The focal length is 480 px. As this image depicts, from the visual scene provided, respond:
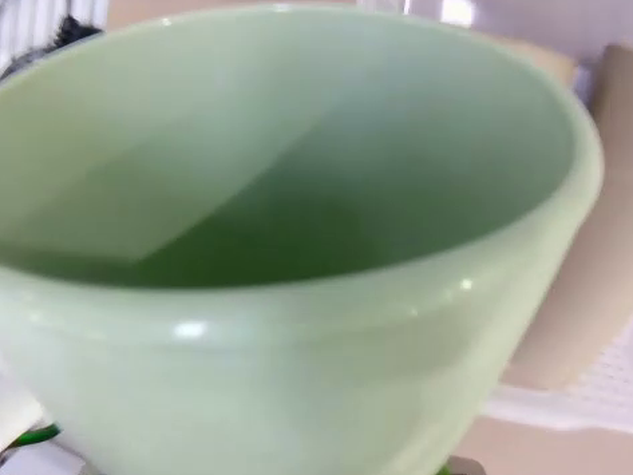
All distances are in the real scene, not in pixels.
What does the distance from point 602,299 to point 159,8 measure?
298 mm

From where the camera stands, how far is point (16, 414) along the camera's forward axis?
1.488 ft

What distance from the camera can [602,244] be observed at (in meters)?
0.186

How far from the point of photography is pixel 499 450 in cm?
31.0

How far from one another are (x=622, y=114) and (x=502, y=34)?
96 mm

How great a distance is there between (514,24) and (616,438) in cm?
28.6

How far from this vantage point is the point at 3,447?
431 mm

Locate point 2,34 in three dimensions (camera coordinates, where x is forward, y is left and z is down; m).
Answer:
(0.463, 0.369, -0.254)

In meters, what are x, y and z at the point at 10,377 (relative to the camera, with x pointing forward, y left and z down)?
(0.460, 0.348, 0.156)

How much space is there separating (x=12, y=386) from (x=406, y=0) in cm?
53.9

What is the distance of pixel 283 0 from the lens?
0.262 meters

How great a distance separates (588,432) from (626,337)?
0.253 ft

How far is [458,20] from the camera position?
9.64 inches

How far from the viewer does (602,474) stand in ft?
0.971

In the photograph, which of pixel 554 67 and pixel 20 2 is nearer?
pixel 554 67

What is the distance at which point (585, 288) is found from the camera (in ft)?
0.636

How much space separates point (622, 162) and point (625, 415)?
5.42 inches

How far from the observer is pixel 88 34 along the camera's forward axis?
42.8cm

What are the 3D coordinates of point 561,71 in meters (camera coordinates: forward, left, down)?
(0.166, -0.095, -0.065)
